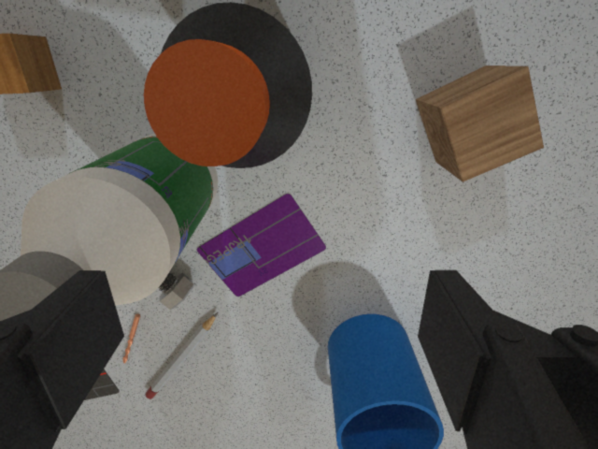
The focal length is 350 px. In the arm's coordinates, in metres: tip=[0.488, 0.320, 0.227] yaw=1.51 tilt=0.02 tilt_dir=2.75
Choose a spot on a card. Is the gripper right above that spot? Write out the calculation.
Card: pixel (263, 246)
Spot straight below the gripper: (287, 162)
Offset right in the picture ≈ -0.019 m
Offset up in the picture ≈ -0.064 m
Picture right, in the arm's axes = (cos(yaw), sin(yaw)) = (cos(1.51), sin(1.51)) = (0.061, 0.998)
Picture up, in the arm's axes = (-sin(yaw), cos(yaw)) = (-0.998, 0.061)
Move = offset right * picture right + offset up * picture up = -0.019 * (0.061, 0.998) + (-0.064) * (-0.998, 0.061) = (0.063, -0.023) m
New position = tip + move = (0.488, 0.320) + (0.063, -0.023) = (0.551, 0.297) m
Distance to move = sqrt(0.063^2 + (-0.023)^2) = 0.067 m
Lined up (within 0.02 m)? 0.067 >= 0.02, so no
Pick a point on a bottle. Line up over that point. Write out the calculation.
Bottle: pixel (226, 91)
Spot straight below the gripper: (287, 162)
Offset right in the picture ≈ -0.008 m
Offset up in the picture ≈ 0.057 m
Picture right, in the arm's axes = (cos(yaw), sin(yaw)) = (cos(1.51), sin(1.51)) = (0.061, 0.998)
Picture up, in the arm's axes = (-sin(yaw), cos(yaw)) = (-0.998, 0.061)
Move = offset right * picture right + offset up * picture up = -0.008 * (0.061, 0.998) + 0.057 * (-0.998, 0.061) = (-0.057, -0.005) m
New position = tip + move = (0.488, 0.320) + (-0.057, -0.005) = (0.431, 0.315) m
Distance to move = sqrt((-0.057)^2 + (-0.005)^2) = 0.057 m
Lined up before moving (within 0.02 m)? 0.057 >= 0.02, so no
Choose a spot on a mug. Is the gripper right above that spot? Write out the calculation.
Mug: pixel (376, 379)
Spot straight below the gripper: (287, 162)
Offset right in the picture ≈ 0.059 m
Offset up in the picture ≈ -0.132 m
Picture right, in the arm's axes = (cos(yaw), sin(yaw)) = (cos(1.51), sin(1.51)) = (0.061, 0.998)
Picture up, in the arm's axes = (-sin(yaw), cos(yaw)) = (-0.998, 0.061)
Move = offset right * picture right + offset up * picture up = 0.059 * (0.061, 0.998) + (-0.132) * (-0.998, 0.061) = (0.135, 0.051) m
New position = tip + move = (0.488, 0.320) + (0.135, 0.051) = (0.623, 0.371) m
Distance to move = sqrt(0.135^2 + 0.051^2) = 0.144 m
Lined up (within 0.02 m)? 0.144 >= 0.02, so no
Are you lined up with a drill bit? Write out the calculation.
Drill bit: pixel (132, 336)
Spot straight below the gripper: (287, 162)
Offset right in the picture ≈ -0.136 m
Offset up in the picture ≈ -0.150 m
Picture right, in the arm's axes = (cos(yaw), sin(yaw)) = (cos(1.51), sin(1.51)) = (0.061, 0.998)
Picture up, in the arm's axes = (-sin(yaw), cos(yaw)) = (-0.998, 0.061)
Move = offset right * picture right + offset up * picture up = -0.136 * (0.061, 0.998) + (-0.150) * (-0.998, 0.061) = (0.141, -0.145) m
New position = tip + move = (0.488, 0.320) + (0.141, -0.145) = (0.629, 0.175) m
Distance to move = sqrt(0.141^2 + (-0.145)^2) = 0.202 m
Lined up (within 0.02 m)? 0.202 >= 0.02, so no
